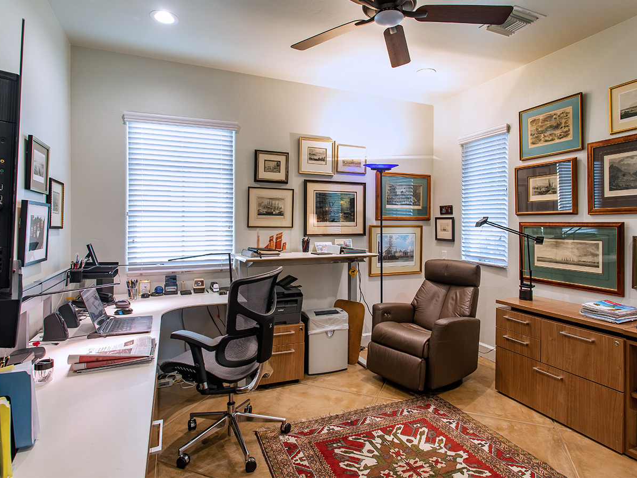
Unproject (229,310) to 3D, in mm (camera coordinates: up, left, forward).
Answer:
(-398, 490, 2035)

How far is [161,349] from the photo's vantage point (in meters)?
3.28

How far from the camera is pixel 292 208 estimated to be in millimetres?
3741

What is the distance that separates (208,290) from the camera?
337 centimetres

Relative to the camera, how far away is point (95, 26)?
2.74 metres

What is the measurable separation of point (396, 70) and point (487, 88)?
104cm

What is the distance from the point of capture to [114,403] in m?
1.29

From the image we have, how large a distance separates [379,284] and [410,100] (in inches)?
85.6

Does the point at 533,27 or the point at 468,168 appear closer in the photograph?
the point at 533,27

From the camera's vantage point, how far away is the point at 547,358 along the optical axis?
2522 mm

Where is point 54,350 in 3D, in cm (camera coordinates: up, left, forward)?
(-56, 131, 186)

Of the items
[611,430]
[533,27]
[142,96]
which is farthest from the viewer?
[142,96]

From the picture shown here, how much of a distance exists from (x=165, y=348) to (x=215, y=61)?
260cm

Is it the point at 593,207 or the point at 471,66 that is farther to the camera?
the point at 471,66

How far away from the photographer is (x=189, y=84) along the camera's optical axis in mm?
3376

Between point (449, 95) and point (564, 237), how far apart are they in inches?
80.3

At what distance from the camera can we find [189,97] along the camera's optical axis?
11.1ft

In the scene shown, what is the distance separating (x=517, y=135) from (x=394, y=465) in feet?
9.79

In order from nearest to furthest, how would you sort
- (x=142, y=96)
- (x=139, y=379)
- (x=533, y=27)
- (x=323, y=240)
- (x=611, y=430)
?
(x=139, y=379), (x=611, y=430), (x=533, y=27), (x=142, y=96), (x=323, y=240)

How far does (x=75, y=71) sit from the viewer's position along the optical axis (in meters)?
3.04

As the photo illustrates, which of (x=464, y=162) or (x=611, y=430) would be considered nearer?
(x=611, y=430)

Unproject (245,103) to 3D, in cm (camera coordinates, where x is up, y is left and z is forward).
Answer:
(132, 71, 357)

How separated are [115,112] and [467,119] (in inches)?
135
